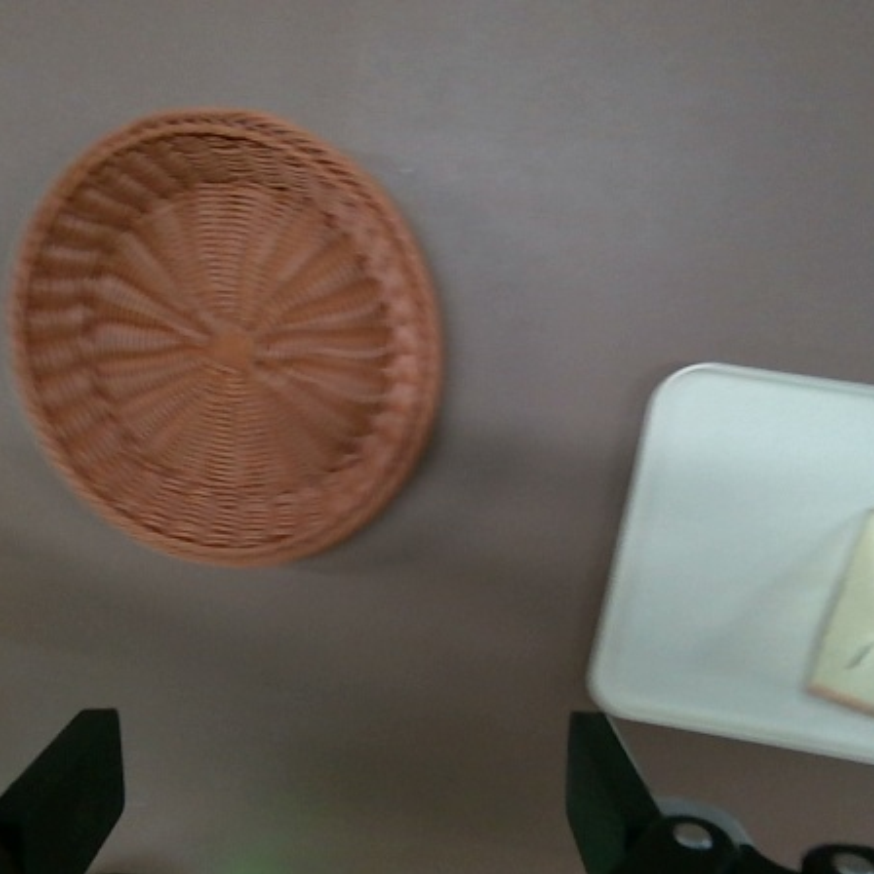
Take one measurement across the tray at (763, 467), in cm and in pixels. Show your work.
Real size ≈ 26.9 cm
Edge pixels: (804, 749), (869, 387)
Apparent size = √((869 - 804)² + (749 - 387)²) = 368 px
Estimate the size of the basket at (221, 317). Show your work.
Real size ≈ 28.8 cm
Edge pixels: (194, 112), (256, 564)
Apparent size = √((256 - 194)² + (564 - 112)²) = 456 px
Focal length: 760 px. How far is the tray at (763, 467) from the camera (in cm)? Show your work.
Distance from the camera = focal length · real size / apparent size = 760 · 26.9 / 368 = 55.6 cm
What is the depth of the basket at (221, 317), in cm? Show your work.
Distance from the camera = focal length · real size / apparent size = 760 · 28.8 / 456 = 48.0 cm
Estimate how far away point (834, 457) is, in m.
0.51
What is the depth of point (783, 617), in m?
0.54
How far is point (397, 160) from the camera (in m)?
0.49
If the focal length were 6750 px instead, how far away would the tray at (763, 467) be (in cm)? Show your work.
Distance from the camera = focal length · real size / apparent size = 6750 · 26.9 / 368 = 493.4 cm
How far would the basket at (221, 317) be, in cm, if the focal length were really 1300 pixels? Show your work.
Distance from the camera = focal length · real size / apparent size = 1300 · 28.8 / 456 = 82.1 cm
